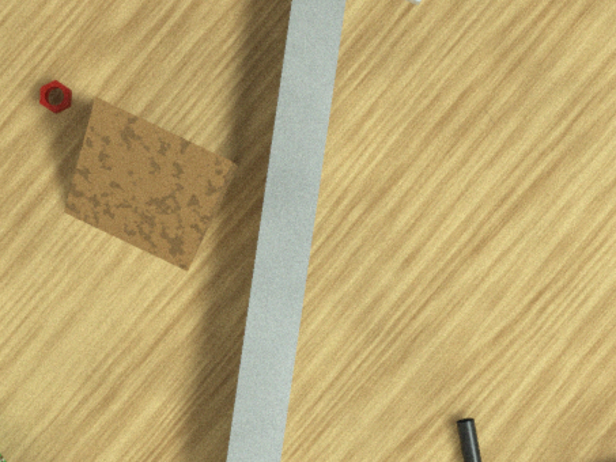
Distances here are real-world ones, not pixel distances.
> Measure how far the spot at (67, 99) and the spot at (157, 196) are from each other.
4.7 cm
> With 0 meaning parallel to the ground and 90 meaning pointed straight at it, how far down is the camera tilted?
89 degrees
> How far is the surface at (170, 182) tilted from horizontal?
40 degrees
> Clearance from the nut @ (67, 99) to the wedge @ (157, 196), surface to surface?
1.3 cm
